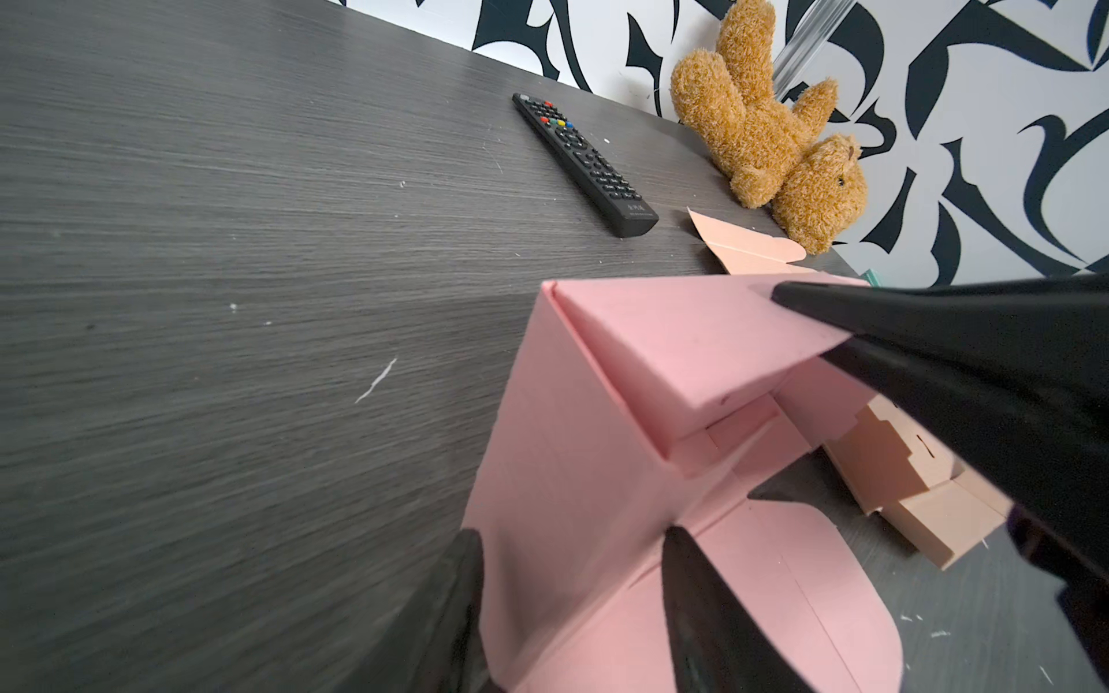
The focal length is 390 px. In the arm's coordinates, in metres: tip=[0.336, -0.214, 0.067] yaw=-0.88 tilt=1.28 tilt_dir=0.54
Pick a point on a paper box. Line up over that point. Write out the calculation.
Paper box: at (907, 477)
Going straight down, the gripper lands at: (495, 605)
Gap right in the image ≈ 0.203 m
Gap up in the image ≈ 0.059 m
Image right, in the arm's axes = (cos(yaw), sin(yaw)) = (cos(-0.88), sin(-0.88)) = (0.637, -0.771)
Image up, in the arm's axes = (-sin(yaw), cos(yaw)) = (0.771, 0.637)
Move = gap right × image right + gap up × image up = 0.203 × (0.637, -0.771) + 0.059 × (0.771, 0.637) = (0.175, -0.119) m
Target = tip + move = (0.336, -0.214) + (0.175, -0.119) = (0.511, -0.333) m
Length of the move = √(0.175² + (-0.119)²) = 0.212 m
Lined up already (within 0.02 m)? 0.212 ≥ 0.02, so no
